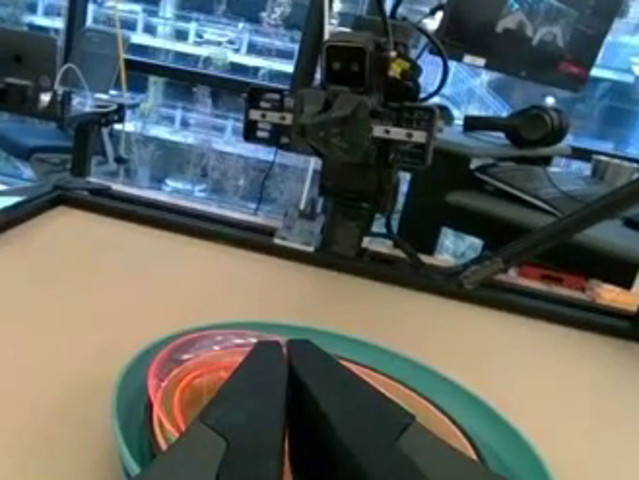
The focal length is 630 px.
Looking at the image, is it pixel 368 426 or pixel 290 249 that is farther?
pixel 290 249

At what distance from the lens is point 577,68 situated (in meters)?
1.389

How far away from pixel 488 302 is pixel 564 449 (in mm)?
286

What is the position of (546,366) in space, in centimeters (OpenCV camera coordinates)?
(21.3, 12.1, 63.7)

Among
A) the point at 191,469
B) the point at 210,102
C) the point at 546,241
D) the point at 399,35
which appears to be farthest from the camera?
the point at 210,102

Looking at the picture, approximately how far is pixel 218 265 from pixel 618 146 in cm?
296.9

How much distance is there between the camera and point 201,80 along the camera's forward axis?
3.003 m

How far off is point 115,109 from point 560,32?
1.397 metres

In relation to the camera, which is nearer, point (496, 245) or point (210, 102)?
point (496, 245)

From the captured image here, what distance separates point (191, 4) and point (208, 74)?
12.92 inches

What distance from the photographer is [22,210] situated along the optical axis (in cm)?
66.4

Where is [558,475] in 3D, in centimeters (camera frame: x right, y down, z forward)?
(16.0, 16.1, 45.4)

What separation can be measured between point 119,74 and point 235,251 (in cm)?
253.8

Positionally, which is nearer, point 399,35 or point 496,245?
point 399,35

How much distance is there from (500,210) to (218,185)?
7.307 ft

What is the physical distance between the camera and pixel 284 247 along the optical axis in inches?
29.91

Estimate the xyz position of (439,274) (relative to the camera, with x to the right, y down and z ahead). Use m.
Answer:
(0.139, 0.042, 0.780)

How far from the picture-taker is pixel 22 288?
1.682ft

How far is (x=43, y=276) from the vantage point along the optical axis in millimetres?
544

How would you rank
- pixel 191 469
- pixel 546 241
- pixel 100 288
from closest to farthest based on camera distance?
pixel 191 469 < pixel 100 288 < pixel 546 241

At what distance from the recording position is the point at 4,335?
1.428 feet

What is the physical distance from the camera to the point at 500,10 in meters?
1.132

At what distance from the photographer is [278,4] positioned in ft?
9.613
